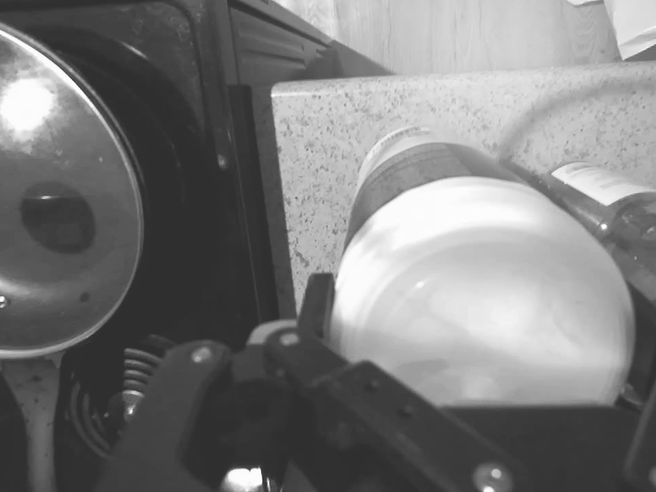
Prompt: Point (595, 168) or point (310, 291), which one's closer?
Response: point (310, 291)

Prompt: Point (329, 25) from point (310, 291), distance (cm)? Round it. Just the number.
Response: 123

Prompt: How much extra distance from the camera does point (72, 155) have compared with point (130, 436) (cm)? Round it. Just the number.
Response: 33

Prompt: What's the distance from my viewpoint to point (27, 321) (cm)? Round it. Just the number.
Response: 46

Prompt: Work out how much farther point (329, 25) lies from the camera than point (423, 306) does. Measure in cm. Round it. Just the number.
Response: 111

